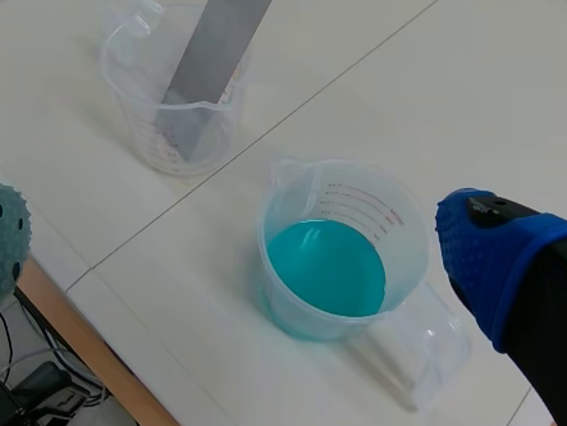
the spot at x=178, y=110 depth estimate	294 mm
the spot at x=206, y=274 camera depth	336 mm
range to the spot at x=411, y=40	464 mm
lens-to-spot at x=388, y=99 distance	427 mm
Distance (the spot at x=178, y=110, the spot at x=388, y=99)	206 mm
